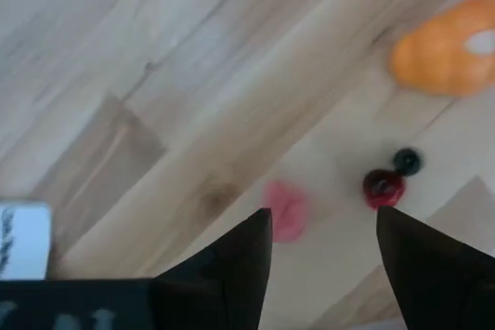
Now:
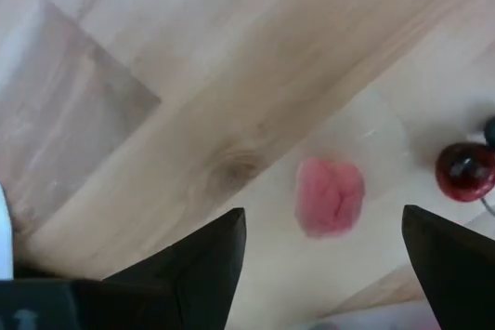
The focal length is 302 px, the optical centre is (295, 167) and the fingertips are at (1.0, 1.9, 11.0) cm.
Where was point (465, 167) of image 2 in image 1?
[381, 186]
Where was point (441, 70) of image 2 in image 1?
[353, 122]
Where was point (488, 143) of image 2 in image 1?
[396, 170]
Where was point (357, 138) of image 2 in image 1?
[302, 171]
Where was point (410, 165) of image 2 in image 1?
[345, 190]
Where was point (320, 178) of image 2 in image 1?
[281, 201]
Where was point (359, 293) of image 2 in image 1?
[327, 312]
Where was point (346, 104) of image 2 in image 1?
[292, 147]
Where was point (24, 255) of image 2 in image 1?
[54, 272]
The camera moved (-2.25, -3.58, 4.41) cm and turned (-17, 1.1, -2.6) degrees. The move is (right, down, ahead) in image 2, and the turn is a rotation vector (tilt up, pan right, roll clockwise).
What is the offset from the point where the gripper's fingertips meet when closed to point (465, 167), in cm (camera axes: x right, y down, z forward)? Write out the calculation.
Match in image 1: (381, 186)
Lens distortion: small
Corrected for the turn = (381, 186) rotated by (17, -1.1, 2.6) degrees = (378, 99)
Disparity in x = 378 - 465 = -87 px
Pixels from centre = 378 - 295 = 83 px
Depth = (focal length × move right - pixels from centre × move ahead) / disparity = (302 × (-2.25) - 83 × 4.41) / (-87) = (-679.5 - 366.03) / (-87) = -1045.53 / (-87) = 12.0 cm
Right of the camera = (x - centre x) × depth / focal length = (465 - 295) × 12.0 / 302 = 6.8 cm
Down from the camera = (y - centre y) × depth / focal length = (167 - 167) × 12.0 / 302 = 0.0 cm
Offset = (right, down, depth) - fingertips = (6.8, 0.0, 12.0) - (1.0, 1.9, 11.0) = (5.8, -1.9, 1.0) cm
Between the fingers? no
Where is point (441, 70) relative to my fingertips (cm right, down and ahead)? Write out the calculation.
Match in image 1: (353, 122)
Lens distortion: small
Corrected for the turn = (353, 122) rotated by (17, -1.1, 2.6) degrees = (356, 26)
Disparity in x = 356 - 441 = -85 px
Pixels from centre = 356 - 295 = 61 px
Depth = (focal length × move right - pixels from centre × move ahead) / disparity = (302 × (-2.25) - 61 × 4.41) / (-85) = (-679.5 - 269.01) / (-85) = -948.51 / (-85) = 11.2 cm
Right of the camera = (x - centre x) × depth / focal length = (441 - 295) × 11.2 / 302 = 5.4 cm
Down from the camera = (y - centre y) × depth / focal length = (70 - 167) × 11.2 / 302 = -3.6 cm
Offset = (right, down, depth) - fingertips = (5.4, -3.6, 11.2) - (1.0, 1.9, 11.0) = (4.4, -5.5, 0.2) cm
Between the fingers? no
